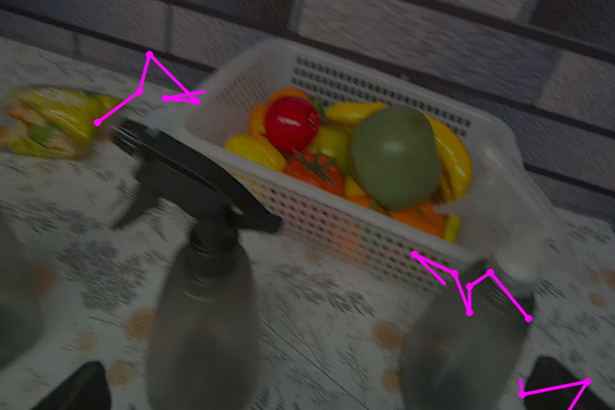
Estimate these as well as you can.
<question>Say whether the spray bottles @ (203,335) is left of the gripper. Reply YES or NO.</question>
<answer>YES.</answer>
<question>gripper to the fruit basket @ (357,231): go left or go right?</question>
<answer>right</answer>
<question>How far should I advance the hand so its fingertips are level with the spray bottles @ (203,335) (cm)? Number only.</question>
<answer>11.2</answer>
